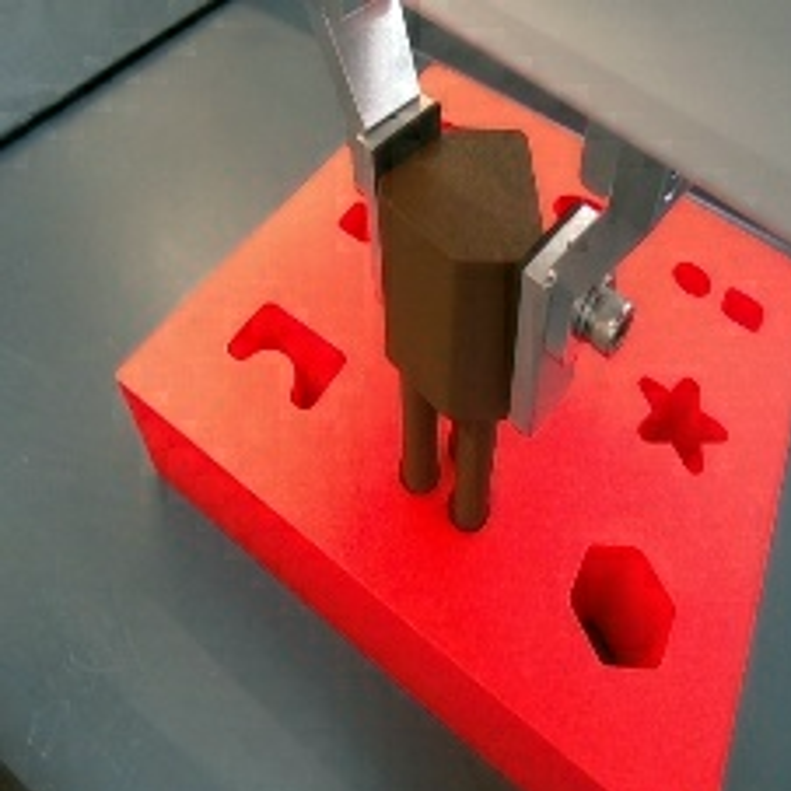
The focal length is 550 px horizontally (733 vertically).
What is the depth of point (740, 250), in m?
0.270
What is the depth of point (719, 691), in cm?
17.0
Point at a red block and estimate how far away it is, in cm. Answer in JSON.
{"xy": [260, 428], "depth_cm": 19.6}
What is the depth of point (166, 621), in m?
0.212
